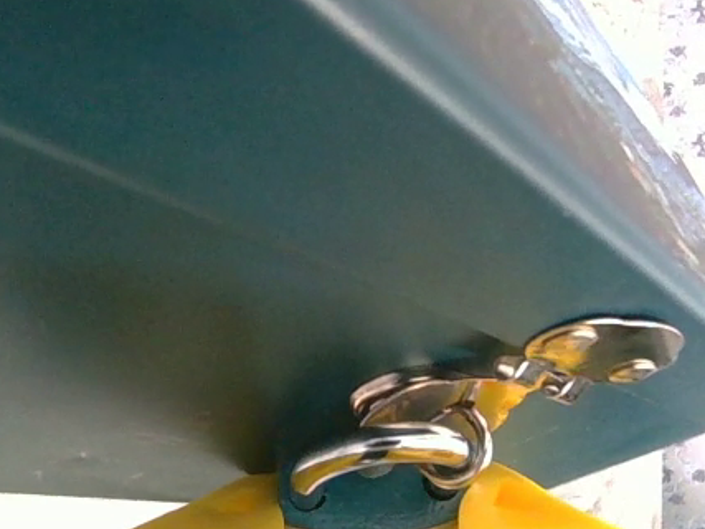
What's the range from the camera to pixel (53, 518)?
Answer:
15.0cm
What's the range from the camera to the padlock seen at (390, 452)?
Answer:
6.9cm
What's the range from the camera to pixel (349, 334)?
Answer:
6.0cm
